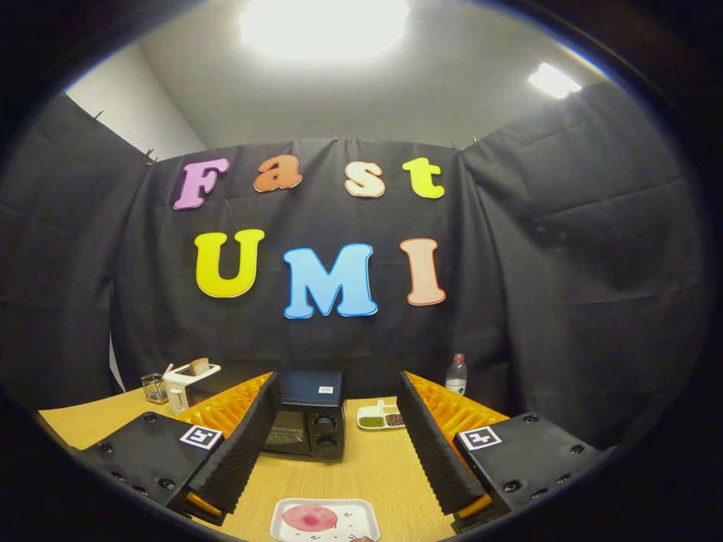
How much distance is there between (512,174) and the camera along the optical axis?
32.76 inches

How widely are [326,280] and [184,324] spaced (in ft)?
2.089

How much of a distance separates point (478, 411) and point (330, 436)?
40.1cm

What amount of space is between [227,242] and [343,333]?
2.108ft

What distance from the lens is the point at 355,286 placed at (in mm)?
930

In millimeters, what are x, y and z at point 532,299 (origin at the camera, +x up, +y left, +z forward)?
(-109, -610, 722)

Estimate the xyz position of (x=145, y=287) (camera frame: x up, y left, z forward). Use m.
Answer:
(-0.074, 0.959, 0.787)

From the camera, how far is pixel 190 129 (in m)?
1.997

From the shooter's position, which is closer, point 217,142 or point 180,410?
point 180,410

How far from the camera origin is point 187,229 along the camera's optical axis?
3.010ft

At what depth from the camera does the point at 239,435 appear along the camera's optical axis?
0.064 m

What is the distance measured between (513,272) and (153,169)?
2004 millimetres

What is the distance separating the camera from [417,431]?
0.092 meters

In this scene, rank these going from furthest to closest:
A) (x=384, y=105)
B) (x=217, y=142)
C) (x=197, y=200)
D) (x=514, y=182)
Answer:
1. (x=217, y=142)
2. (x=384, y=105)
3. (x=197, y=200)
4. (x=514, y=182)

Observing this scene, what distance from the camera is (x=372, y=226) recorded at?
101.2 cm

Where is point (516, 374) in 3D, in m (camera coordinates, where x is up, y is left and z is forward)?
(-0.417, -0.568, 0.687)

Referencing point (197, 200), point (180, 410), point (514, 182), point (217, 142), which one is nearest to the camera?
point (180, 410)

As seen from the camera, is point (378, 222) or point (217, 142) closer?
point (378, 222)

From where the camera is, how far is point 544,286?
682mm

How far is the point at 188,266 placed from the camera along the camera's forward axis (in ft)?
2.859

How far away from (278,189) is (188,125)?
8.466 ft

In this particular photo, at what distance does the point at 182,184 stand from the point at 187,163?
0.637ft

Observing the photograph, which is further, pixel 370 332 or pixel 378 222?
pixel 378 222
